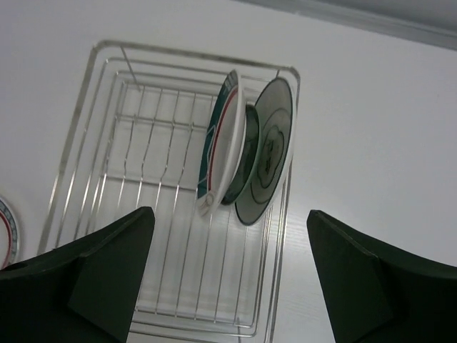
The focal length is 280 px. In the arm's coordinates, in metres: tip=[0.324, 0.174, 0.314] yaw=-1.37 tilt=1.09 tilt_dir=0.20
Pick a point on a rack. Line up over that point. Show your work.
Rack: at (133, 146)
Spot straight below the gripper: (230, 233)
Error right in the image ≈ -0.170 m
Error up in the image ≈ 0.149 m
Image right, in the arm's axes = (cos(yaw), sin(yaw)) = (cos(-1.37), sin(-1.37)) = (0.199, -0.980)
Image up, in the arm's axes = (-sin(yaw), cos(yaw)) = (0.980, 0.199)
Move = error right * image right + error up * image up = -0.170 * (0.199, -0.980) + 0.149 * (0.980, 0.199) = (0.112, 0.196) m
Target = tip + move = (0.324, 0.174) + (0.112, 0.196) = (0.436, 0.370) m
Distance to move = sqrt(0.112^2 + 0.196^2) = 0.226 m
Already lined up (within 0.02 m)? 0.226 >= 0.02, so no
